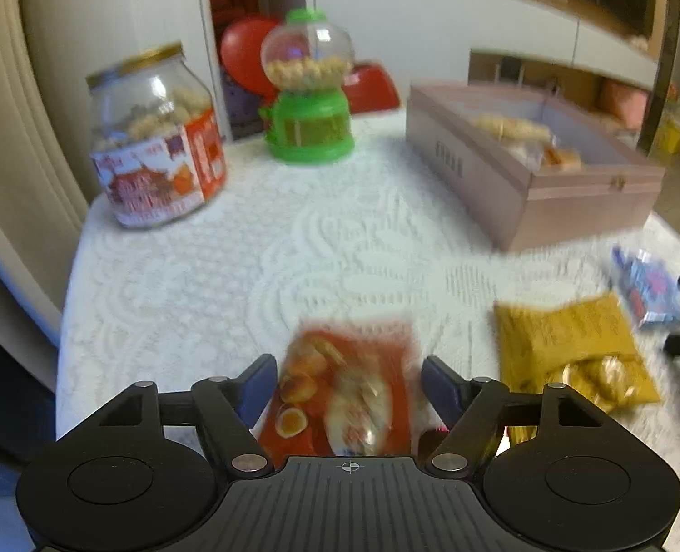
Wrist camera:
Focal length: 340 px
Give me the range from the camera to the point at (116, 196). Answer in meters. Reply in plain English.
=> From the viewpoint of this photo, the point at (116, 196) is 0.234 m away.
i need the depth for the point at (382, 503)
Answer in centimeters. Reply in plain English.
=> The camera is separated from the point at (382, 503) by 5.0 cm.
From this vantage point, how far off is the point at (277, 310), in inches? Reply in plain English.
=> Looking through the camera, the point at (277, 310) is about 7.6 in away.
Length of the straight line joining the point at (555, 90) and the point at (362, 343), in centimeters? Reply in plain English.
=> The distance of the point at (555, 90) from the point at (362, 343) is about 188.1 cm.
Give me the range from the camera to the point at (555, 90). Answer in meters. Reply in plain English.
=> The z-distance from the camera to the point at (555, 90) is 1.309 m.
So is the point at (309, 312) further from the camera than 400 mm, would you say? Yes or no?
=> No.
